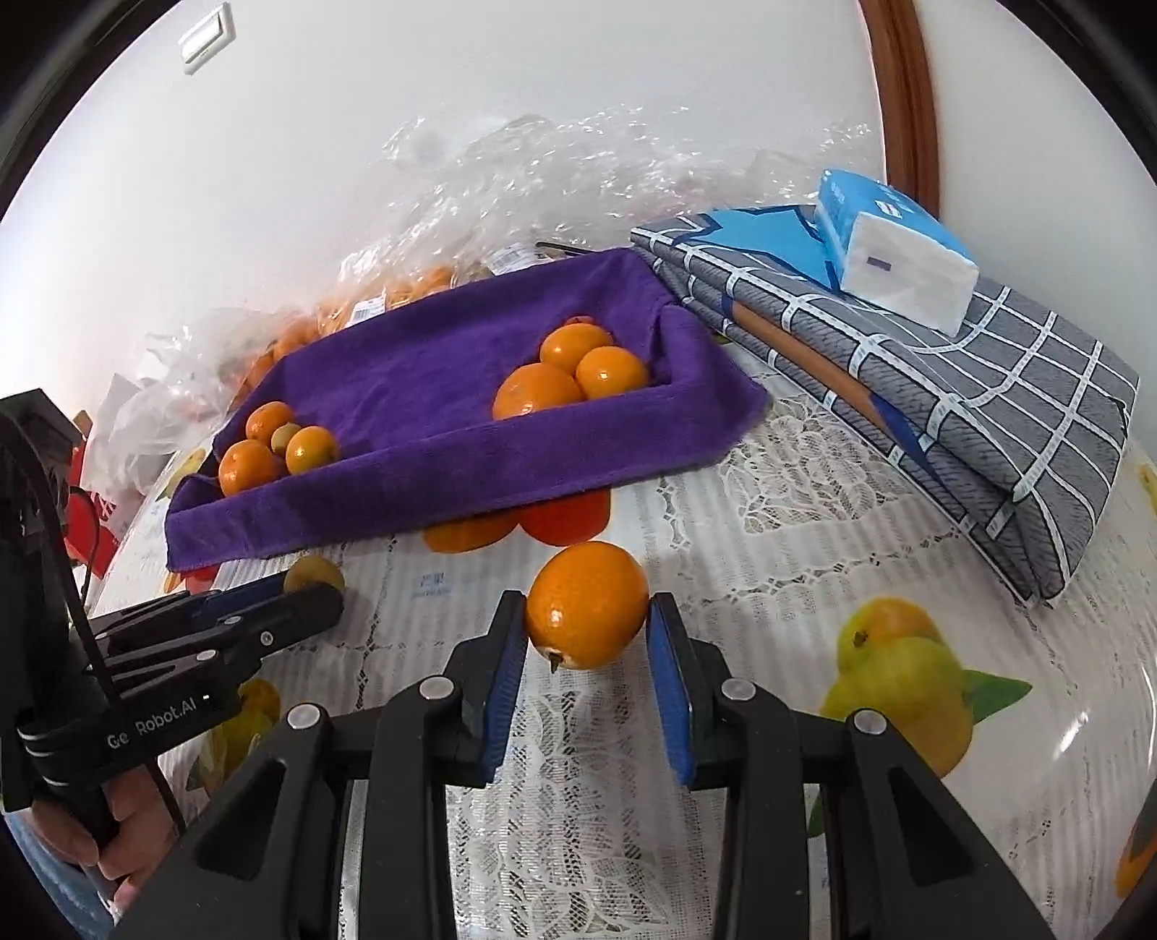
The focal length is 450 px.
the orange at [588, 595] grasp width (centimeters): 3.4
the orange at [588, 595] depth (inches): 4.2
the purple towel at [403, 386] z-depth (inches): 11.2
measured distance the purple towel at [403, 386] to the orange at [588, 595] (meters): 0.239
